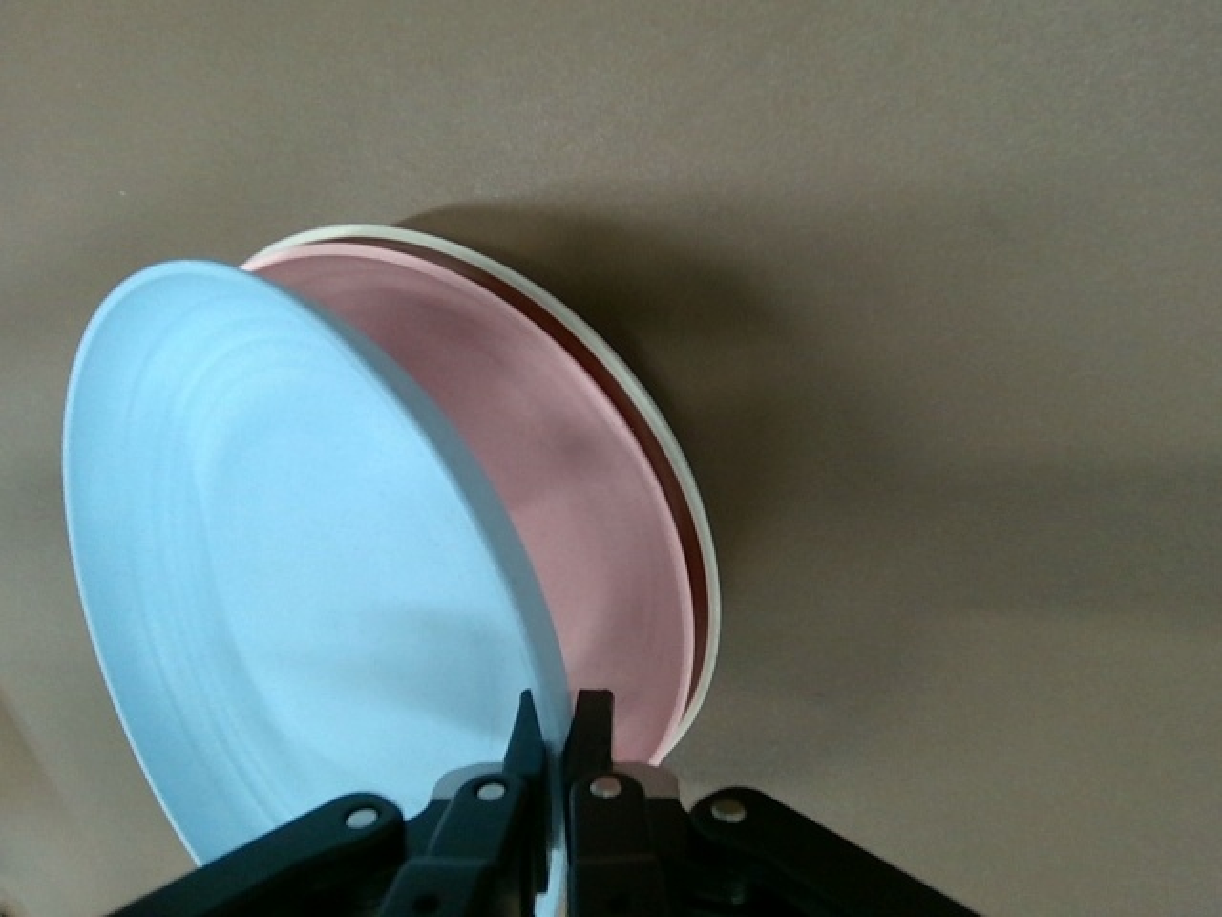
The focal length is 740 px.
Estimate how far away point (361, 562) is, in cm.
19.8
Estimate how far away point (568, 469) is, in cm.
20.3
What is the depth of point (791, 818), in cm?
10.7
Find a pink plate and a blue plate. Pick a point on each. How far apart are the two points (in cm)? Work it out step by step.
Pink plate: at (566, 447), depth ≈ 20.1 cm
Blue plate: at (319, 621), depth ≈ 21.4 cm
Offset in the image plane ≈ 8.8 cm
Depth offset = 21.4 − 20.1 = 1.3 cm
Total distance = √(offset in the image plane² + depth offset²) = √(8.8² + 1.3²) = 8.9 cm
